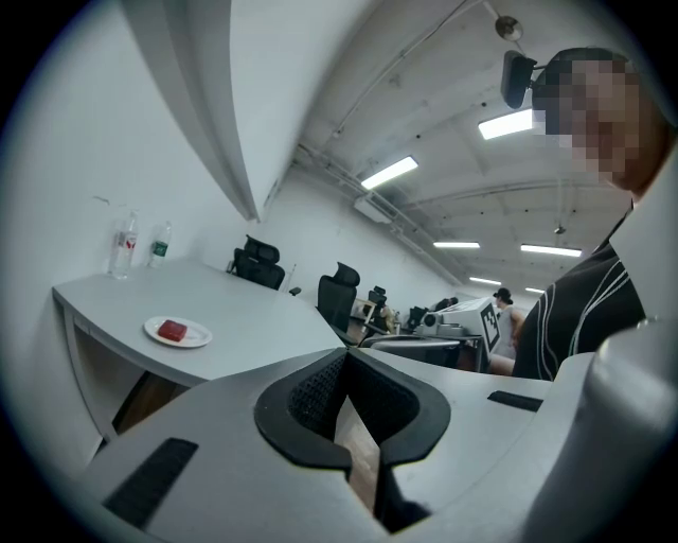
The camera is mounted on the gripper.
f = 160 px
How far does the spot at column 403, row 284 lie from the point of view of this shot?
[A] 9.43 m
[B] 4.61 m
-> [B]
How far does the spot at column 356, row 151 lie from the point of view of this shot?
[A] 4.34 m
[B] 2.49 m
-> [B]
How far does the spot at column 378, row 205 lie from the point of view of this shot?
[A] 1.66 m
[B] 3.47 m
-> [B]
